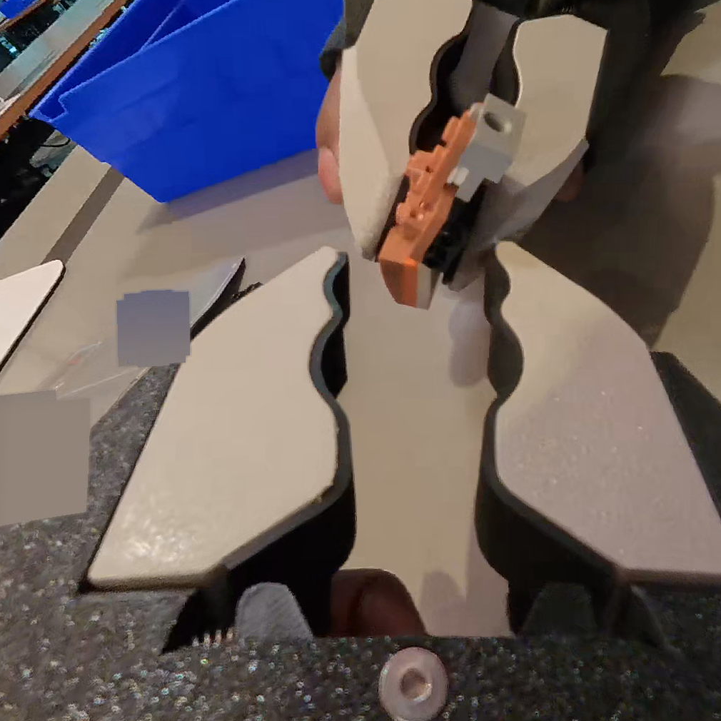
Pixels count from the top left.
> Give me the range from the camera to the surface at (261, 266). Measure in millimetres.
332 mm
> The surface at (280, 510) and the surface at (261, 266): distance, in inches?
10.7 in
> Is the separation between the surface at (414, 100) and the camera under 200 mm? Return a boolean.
true
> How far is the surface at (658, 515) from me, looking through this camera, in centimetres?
6.7 cm
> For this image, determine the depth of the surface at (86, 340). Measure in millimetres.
384 mm
